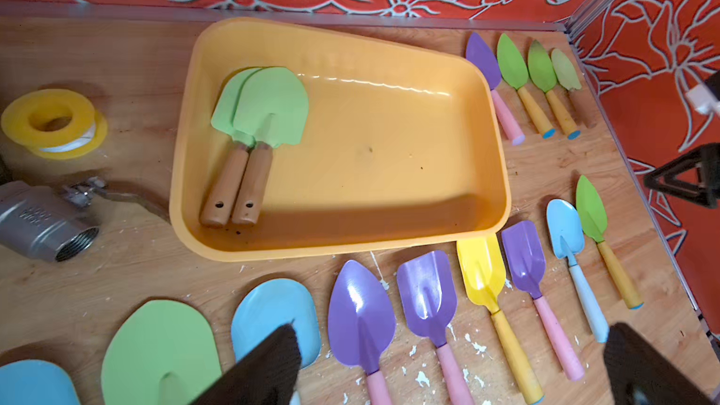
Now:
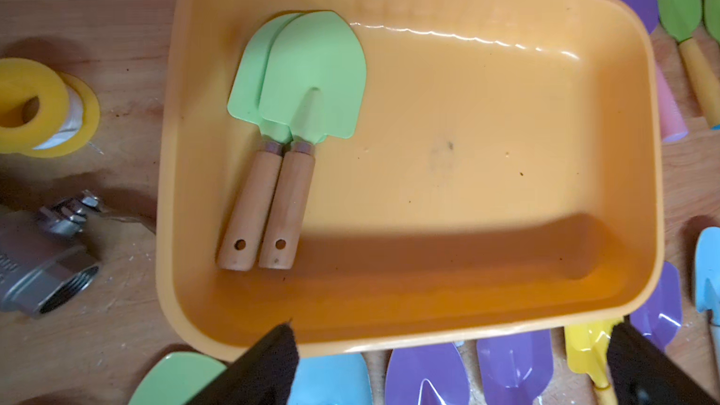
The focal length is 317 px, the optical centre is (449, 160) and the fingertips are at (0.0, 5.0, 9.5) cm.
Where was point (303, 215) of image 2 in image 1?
[265, 190]
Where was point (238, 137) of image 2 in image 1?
[216, 142]
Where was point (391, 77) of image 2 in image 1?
[326, 108]
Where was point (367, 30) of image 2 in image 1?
[309, 79]
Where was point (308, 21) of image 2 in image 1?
[267, 72]
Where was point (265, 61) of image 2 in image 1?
[237, 96]
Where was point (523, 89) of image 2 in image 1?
[417, 114]
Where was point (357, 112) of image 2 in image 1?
[303, 129]
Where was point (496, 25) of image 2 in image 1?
[395, 76]
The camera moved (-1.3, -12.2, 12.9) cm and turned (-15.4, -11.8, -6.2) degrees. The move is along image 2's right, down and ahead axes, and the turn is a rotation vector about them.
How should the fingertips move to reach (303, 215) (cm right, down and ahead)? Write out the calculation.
Same point in image 1: (265, 190)
Lens distortion: small
With the camera's turn undone = (265, 190) rotated by (15.4, 11.8, 6.2) degrees = (344, 90)
Disparity in y = 90 - 215 = -125 px
Pixels from centre = 90 - 160 = -70 px
Depth = (focal length * move down - pixels from centre * move ahead) / disparity = (317 * (-12.2) - (-70) * 12.9) / (-125) = (-3867.4 - (-903)) / (-125) = -2964.4 / (-125) = 23.7 cm
Right of the camera: about -11.0 cm
Down from the camera: about 3.9 cm
From the fingertips = (right, down, depth) - fingertips = (-11.0, 3.9, 23.7) - (0.0, 5.0, 9.5) = (-11.0, -1.1, 14.2) cm
Between the fingers? no
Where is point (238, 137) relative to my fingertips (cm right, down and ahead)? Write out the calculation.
Same point in image 1: (216, 142)
Lens distortion: small
With the camera's turn undone = (216, 142) rotated by (15.4, 11.8, 6.2) degrees = (302, 40)
Disparity in y = 40 - 137 = -97 px
Pixels from centre = 40 - 160 = -120 px
Depth = (focal length * move down - pixels from centre * move ahead) / disparity = (317 * (-12.2) - (-120) * 12.9) / (-97) = (-3867.4 - (-1548)) / (-97) = -2319.4 / (-97) = 23.9 cm
Right of the camera: about -16.0 cm
Down from the camera: about -1.6 cm
From the fingertips = (right, down, depth) - fingertips = (-16.0, -1.6, 23.9) - (0.0, 5.0, 9.5) = (-16.0, -6.6, 14.4) cm
Between the fingers? no
